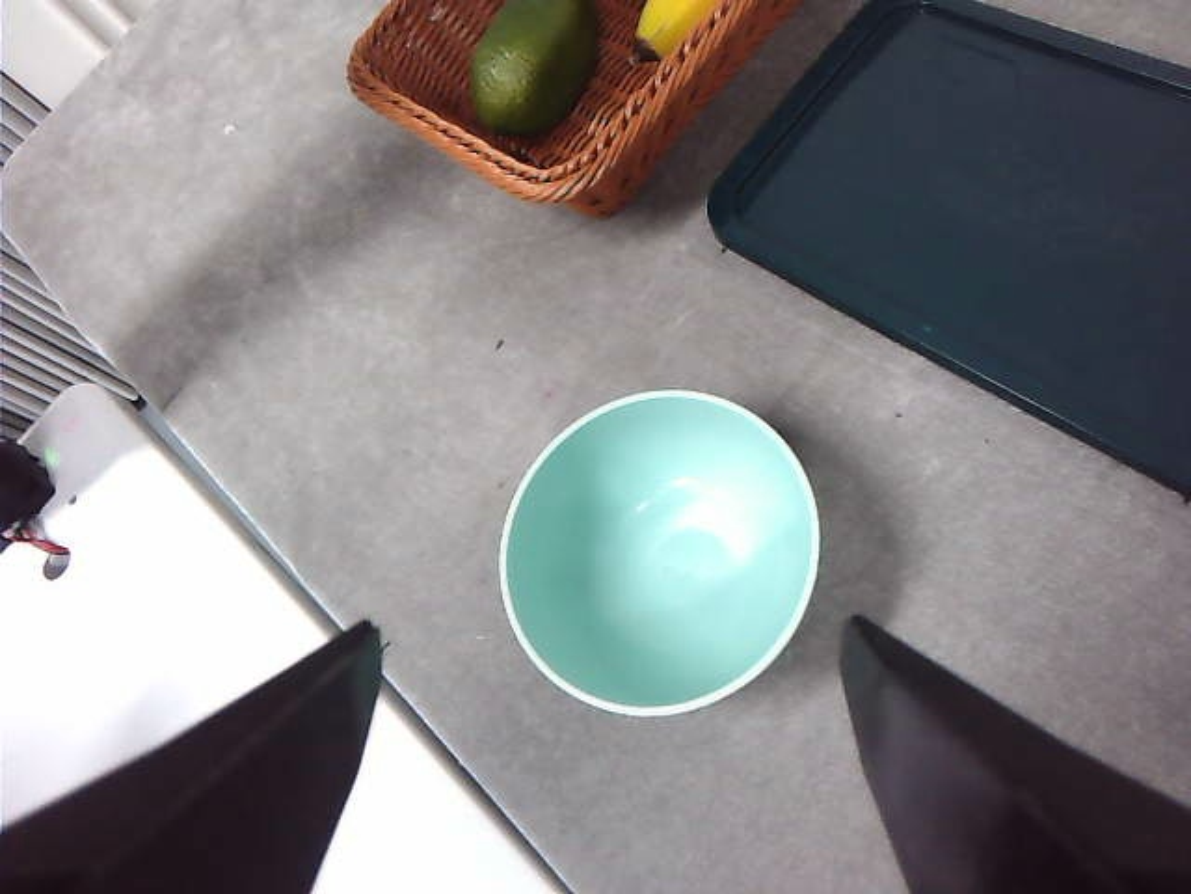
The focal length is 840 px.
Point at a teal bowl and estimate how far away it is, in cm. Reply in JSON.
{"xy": [663, 552], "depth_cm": 35.4}
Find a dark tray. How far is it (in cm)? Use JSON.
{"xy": [966, 207], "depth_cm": 36.6}
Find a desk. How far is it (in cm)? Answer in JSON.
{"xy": [334, 317], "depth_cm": 47.5}
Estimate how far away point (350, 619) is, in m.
0.398
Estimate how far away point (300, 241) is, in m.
0.509
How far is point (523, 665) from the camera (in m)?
0.361
